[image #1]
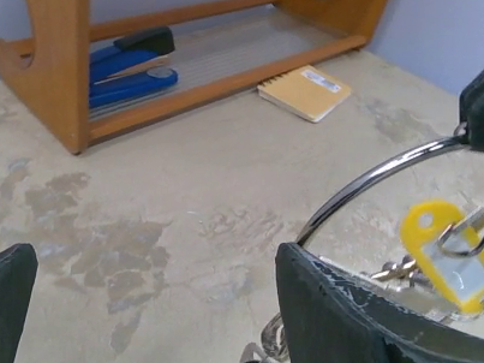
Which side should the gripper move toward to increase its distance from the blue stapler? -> right
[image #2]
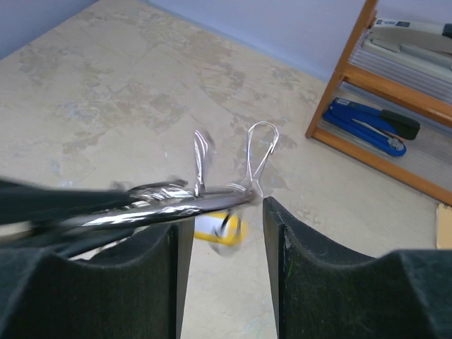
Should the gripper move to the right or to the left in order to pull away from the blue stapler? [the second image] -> left
